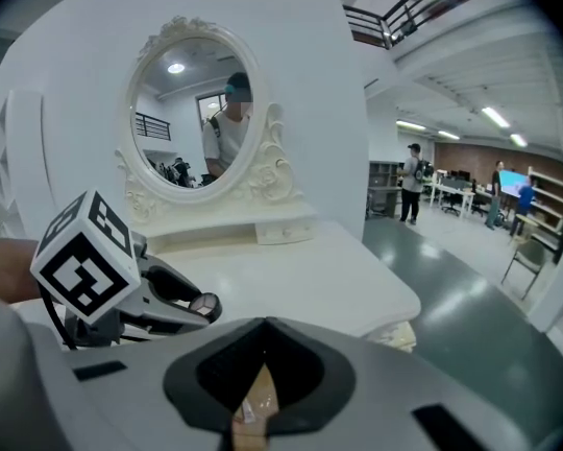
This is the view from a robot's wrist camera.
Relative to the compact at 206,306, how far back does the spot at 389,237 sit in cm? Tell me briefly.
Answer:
Looks like 211.0 centimetres.
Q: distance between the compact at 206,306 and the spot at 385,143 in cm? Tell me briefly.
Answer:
I get 465.0 centimetres.
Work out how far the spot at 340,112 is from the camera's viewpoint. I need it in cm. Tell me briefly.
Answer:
The spot at 340,112 sits about 50.1 centimetres away.
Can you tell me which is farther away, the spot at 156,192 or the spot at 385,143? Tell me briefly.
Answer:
I'd go with the spot at 385,143.
